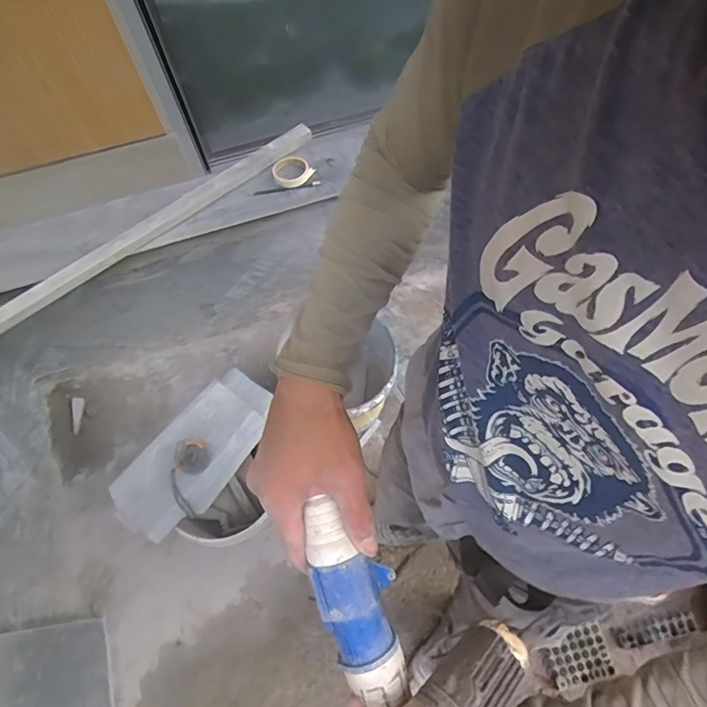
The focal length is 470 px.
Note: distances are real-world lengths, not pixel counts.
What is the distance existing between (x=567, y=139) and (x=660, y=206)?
0.050m

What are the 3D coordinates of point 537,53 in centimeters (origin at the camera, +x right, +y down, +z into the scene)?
(7.7, -12.6, 19.7)

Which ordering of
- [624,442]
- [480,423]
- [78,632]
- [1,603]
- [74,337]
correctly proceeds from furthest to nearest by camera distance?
[74,337] → [78,632] → [1,603] → [480,423] → [624,442]

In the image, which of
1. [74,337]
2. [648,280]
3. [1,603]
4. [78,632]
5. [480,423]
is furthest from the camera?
[74,337]

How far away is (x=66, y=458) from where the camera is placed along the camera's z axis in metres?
1.466

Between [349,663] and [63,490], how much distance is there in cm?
133.3

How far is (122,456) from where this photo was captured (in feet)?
4.922

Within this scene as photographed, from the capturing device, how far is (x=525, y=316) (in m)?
0.251

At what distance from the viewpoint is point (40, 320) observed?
4.139ft

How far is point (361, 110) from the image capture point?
1.622m

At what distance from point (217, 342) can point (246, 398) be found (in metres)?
0.530

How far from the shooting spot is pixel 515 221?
229mm

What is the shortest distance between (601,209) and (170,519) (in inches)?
42.90

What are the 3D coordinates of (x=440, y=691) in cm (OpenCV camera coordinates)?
(6.3, 24.5, 34.1)

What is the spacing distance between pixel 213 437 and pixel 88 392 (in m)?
0.716

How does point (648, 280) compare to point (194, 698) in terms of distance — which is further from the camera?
point (194, 698)

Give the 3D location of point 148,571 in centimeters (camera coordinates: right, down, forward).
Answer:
(-57.6, 61.3, 132.4)

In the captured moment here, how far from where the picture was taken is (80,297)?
1235mm

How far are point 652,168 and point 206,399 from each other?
43.66 inches

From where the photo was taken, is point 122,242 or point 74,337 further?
point 74,337

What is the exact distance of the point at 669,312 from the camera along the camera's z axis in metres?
0.186

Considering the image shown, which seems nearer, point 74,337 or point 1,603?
point 1,603

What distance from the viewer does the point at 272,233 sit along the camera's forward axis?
4.078 feet
